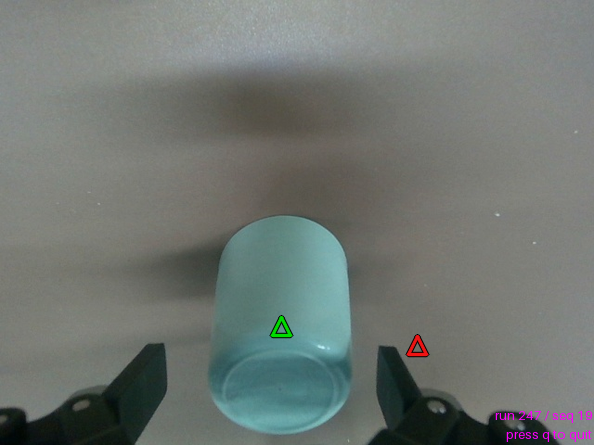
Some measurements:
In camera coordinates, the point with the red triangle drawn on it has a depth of 23.8 centimetres.
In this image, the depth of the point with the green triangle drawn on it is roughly 13.0 centimetres.
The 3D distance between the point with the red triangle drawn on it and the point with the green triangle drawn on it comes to 14.4 centimetres.
